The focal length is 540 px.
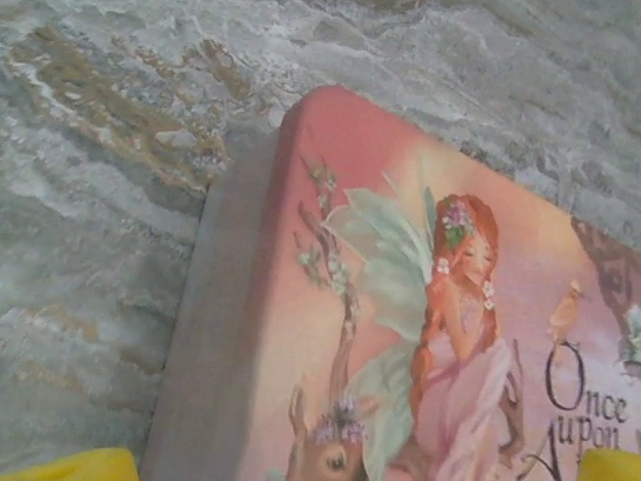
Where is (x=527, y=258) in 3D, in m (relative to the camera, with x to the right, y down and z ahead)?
(0.080, 0.007, 0.206)

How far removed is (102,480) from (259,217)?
91 millimetres

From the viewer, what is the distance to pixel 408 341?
16.7 cm

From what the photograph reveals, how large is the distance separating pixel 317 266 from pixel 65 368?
0.104m

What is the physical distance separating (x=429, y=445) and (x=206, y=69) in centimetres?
18.3

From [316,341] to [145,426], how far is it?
0.093m

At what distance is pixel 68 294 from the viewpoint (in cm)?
19.9

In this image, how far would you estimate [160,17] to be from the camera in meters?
0.240

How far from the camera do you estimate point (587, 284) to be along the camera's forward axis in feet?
0.739

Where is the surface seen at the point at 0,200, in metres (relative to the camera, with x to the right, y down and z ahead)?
(-0.111, -0.014, 0.194)

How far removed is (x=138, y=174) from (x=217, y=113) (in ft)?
0.153

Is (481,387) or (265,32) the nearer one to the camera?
(481,387)

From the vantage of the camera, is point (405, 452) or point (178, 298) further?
point (178, 298)

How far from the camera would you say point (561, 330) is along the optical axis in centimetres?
21.0

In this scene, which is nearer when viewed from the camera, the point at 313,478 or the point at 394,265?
the point at 313,478

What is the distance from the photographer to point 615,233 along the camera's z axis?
40.3cm

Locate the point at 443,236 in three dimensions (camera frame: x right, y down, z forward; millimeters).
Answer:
(42, -1, 184)

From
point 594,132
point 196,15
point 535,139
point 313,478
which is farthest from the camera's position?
point 594,132

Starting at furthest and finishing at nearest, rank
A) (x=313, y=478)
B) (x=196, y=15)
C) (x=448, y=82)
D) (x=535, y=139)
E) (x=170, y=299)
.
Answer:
1. (x=535, y=139)
2. (x=448, y=82)
3. (x=196, y=15)
4. (x=170, y=299)
5. (x=313, y=478)

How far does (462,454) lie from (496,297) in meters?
0.057

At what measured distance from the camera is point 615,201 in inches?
16.27

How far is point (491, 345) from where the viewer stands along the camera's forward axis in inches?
7.36

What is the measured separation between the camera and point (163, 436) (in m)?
0.185
